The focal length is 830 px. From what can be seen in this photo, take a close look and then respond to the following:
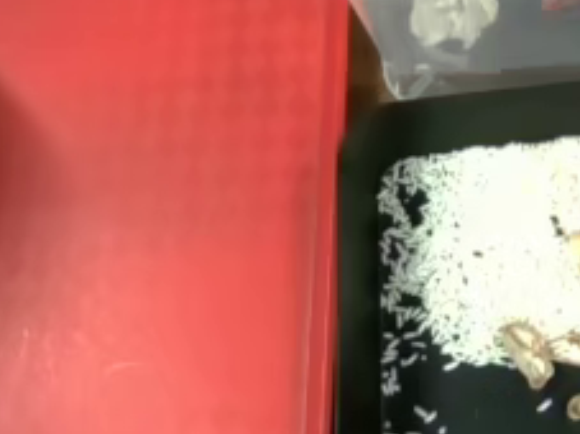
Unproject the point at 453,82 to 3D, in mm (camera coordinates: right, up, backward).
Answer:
(77, 63, -387)

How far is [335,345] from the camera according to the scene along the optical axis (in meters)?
0.346

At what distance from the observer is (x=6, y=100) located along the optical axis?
468 mm

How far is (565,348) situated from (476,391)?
0.040 m

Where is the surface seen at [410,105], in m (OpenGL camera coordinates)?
(0.051, 0.047, -0.352)

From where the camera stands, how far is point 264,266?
38.9 cm

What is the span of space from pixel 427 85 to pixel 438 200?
58 mm

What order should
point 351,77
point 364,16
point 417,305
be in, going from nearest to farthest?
point 364,16 < point 417,305 < point 351,77

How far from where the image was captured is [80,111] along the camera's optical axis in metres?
0.449

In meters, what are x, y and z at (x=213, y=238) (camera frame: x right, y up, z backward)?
(-0.037, -0.010, -0.402)

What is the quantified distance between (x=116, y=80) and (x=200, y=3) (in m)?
0.061

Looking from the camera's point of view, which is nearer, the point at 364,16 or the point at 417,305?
the point at 364,16

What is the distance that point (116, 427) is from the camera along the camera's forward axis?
38.8cm

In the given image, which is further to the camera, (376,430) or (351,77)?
(351,77)

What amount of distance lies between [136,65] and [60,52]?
0.051 m

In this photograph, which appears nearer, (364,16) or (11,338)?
(364,16)

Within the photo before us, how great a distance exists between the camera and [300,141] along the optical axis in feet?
1.326

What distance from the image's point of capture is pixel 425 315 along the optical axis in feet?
1.177

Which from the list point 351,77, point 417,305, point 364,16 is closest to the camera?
point 364,16

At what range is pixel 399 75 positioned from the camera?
0.393 meters

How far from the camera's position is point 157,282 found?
40.4cm

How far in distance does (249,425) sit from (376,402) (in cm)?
5.9

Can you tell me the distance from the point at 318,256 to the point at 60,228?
0.141m
